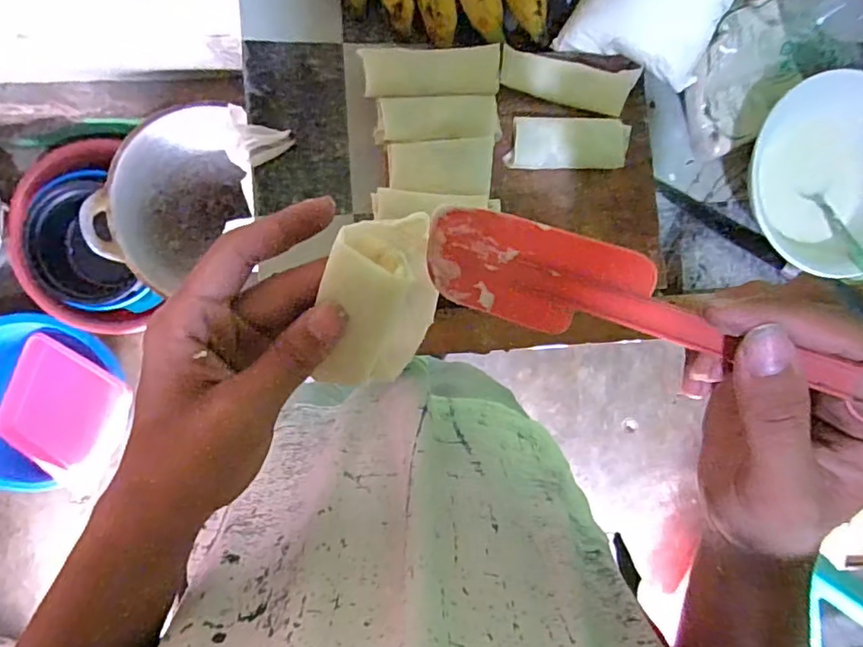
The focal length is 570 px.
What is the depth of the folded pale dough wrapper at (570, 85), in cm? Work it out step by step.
Edge pixels: (500, 64), (633, 88)
True span ≈ 10.5 cm
Span in the image = √((633 - 500)² + (88 - 64)²) = 135 px
Distance = focal length · true span / span in the image = 570 · 10.5 / 135 = 44.3 cm
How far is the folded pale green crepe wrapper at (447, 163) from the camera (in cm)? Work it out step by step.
Edge pixels: (387, 160), (492, 167)
True span ≈ 7.9 cm
Span in the image = √((492 - 387)² + (167 - 160)²) = 105 px
Distance = focal length · true span / span in the image = 570 · 7.9 / 105 = 42.9 cm
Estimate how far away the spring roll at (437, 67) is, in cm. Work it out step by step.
Edge pixels: (363, 72), (499, 69)
True span ≈ 10.4 cm
Span in the image = √((499 - 363)² + (72 - 69)²) = 136 px
Distance = focal length · true span / span in the image = 570 · 10.4 / 136 = 43.6 cm
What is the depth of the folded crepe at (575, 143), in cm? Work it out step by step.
Edge pixels: (513, 143), (628, 145)
True span ≈ 8.9 cm
Span in the image = √((628 - 513)² + (145 - 143)²) = 115 px
Distance = focal length · true span / span in the image = 570 · 8.9 / 115 = 44.1 cm
